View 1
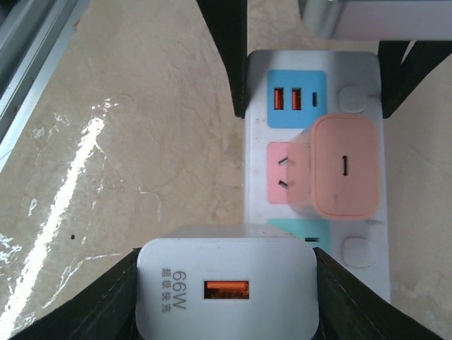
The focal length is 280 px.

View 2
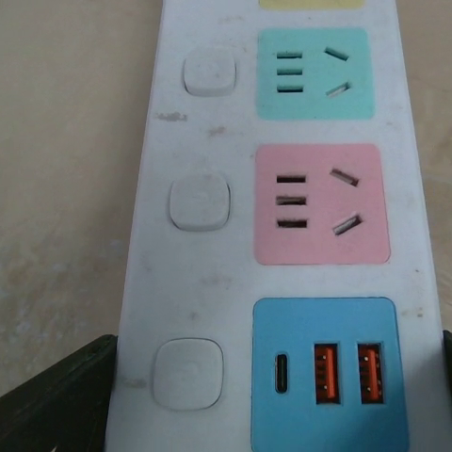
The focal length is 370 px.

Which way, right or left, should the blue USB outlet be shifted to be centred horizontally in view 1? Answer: left
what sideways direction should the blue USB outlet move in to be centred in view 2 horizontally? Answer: left
